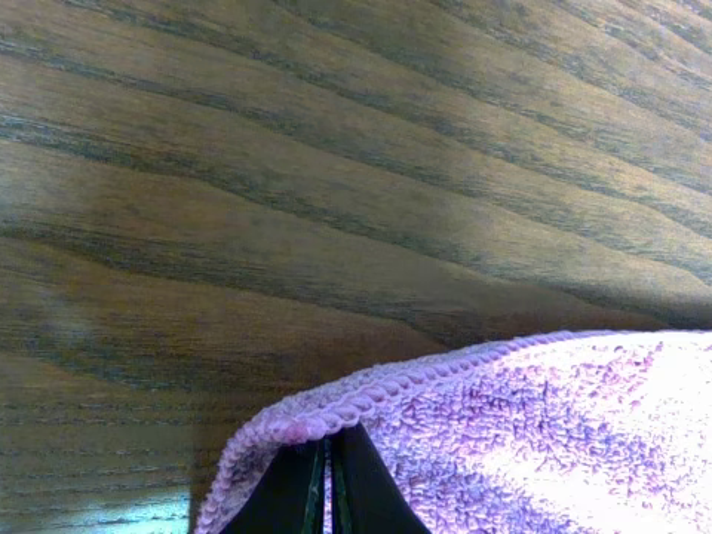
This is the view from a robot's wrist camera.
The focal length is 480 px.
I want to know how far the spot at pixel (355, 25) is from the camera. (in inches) In camera coordinates, the spot at pixel (355, 25) has a depth of 3.4in.
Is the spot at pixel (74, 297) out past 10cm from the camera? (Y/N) N.
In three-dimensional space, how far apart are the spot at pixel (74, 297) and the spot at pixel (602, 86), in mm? A straight line from the spot at pixel (74, 297) to the spot at pixel (602, 86) would be 118mm long.
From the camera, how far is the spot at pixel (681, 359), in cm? From the lens, the spot at pixel (681, 359) is about 13.5cm away.
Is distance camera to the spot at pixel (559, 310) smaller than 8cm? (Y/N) N.
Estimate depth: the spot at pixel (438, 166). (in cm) Measured from the camera, the spot at pixel (438, 166) is 9.9cm away.
